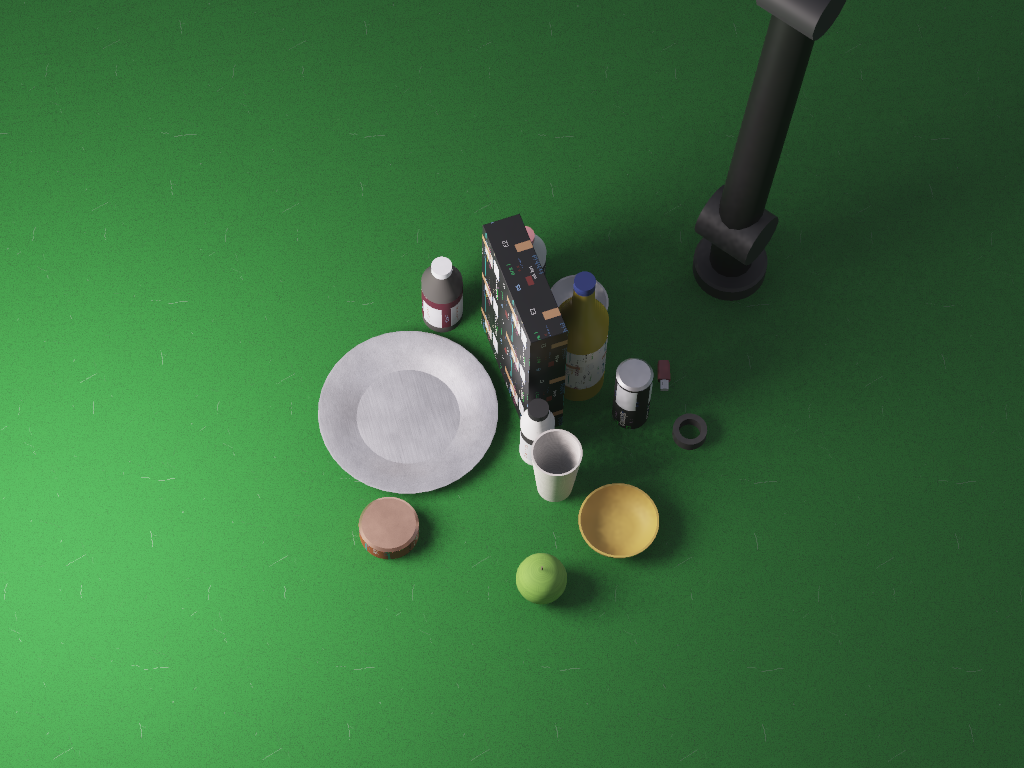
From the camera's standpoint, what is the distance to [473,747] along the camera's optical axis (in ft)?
13.193

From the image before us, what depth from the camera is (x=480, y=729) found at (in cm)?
403.3

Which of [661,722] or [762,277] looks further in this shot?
[762,277]

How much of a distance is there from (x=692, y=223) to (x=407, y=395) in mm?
512

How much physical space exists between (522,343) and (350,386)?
34.3cm

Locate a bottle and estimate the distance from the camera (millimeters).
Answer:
(442, 295), 4202 millimeters

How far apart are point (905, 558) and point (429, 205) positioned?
888 millimetres

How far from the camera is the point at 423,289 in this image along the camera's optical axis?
165.83 inches

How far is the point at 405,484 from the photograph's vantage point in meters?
4.174

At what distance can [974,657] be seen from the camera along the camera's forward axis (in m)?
4.088

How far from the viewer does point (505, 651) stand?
13.396ft

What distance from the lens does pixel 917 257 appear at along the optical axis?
14.319 feet

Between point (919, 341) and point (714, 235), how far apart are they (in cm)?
35.6

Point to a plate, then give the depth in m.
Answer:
(408,412), 4.238 m

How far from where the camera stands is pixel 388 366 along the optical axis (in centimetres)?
426.6

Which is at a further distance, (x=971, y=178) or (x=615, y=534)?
(x=971, y=178)

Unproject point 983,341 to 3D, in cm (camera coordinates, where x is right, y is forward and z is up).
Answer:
(69.3, 430.5, 6.2)

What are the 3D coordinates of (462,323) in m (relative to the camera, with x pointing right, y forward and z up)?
(-0.073, 4.307, 0.089)
